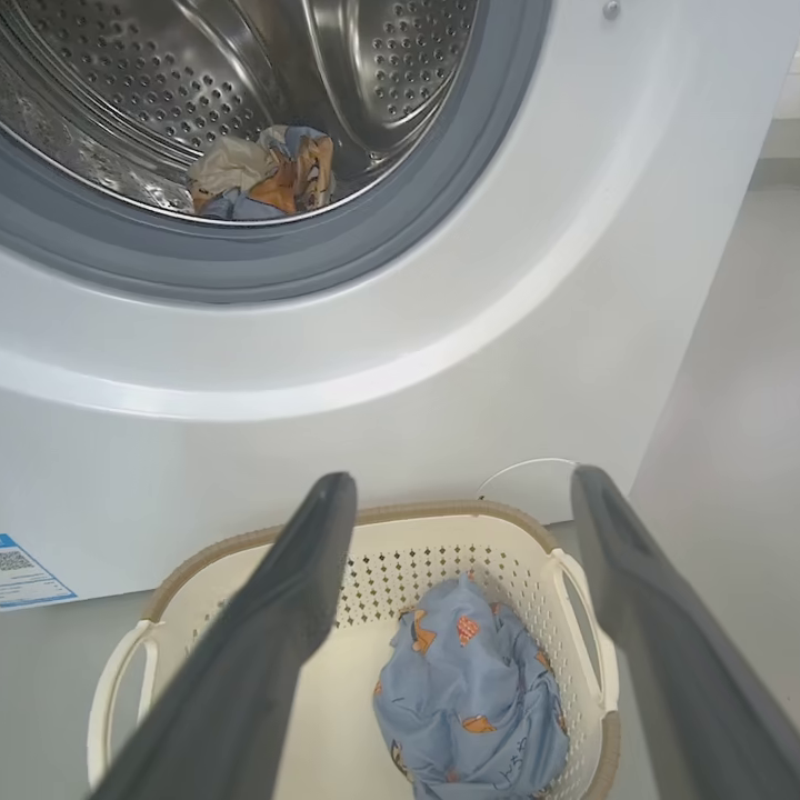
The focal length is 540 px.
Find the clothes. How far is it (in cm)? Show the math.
Location: (467, 699)
Opposite edges: (385, 741), (547, 660)
Apparent size = √((547 - 385)² + (741 - 660)²) = 181 px
Real size ≈ 12.9 cm
Depth = focal length · real size / apparent size = 540 · 12.9 / 181 = 38.5 cm
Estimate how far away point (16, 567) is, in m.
0.399
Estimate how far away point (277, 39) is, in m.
0.496
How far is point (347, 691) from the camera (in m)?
0.435
